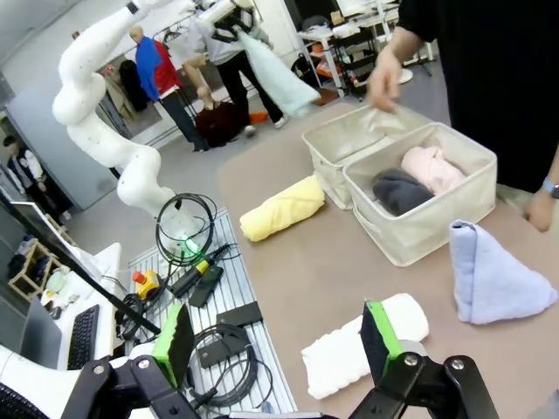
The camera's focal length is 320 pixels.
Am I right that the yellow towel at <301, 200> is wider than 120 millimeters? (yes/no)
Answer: No.
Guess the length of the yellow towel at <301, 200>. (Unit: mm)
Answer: 220
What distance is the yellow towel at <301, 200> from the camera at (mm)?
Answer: 775
